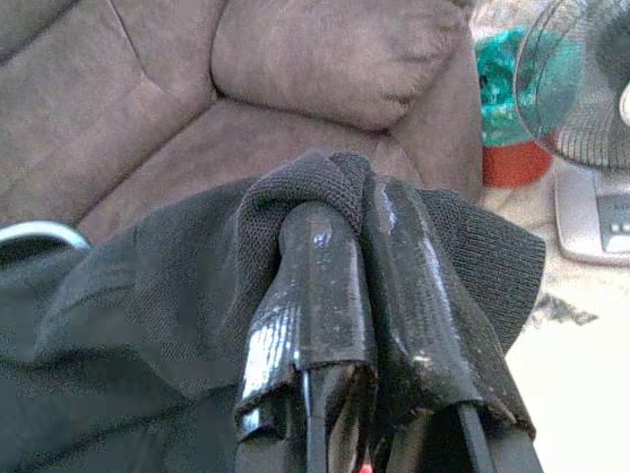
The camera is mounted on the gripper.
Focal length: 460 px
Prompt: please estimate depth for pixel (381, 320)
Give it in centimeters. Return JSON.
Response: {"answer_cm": 6.2}

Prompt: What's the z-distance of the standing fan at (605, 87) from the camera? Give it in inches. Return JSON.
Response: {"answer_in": 28.9}

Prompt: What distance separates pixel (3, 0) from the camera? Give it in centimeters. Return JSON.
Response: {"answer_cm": 81.7}

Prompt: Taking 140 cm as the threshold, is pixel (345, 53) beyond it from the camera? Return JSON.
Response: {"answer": false}

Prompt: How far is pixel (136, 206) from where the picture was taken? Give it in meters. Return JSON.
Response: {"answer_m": 0.830}

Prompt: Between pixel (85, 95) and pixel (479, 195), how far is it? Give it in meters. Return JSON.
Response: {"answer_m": 0.835}

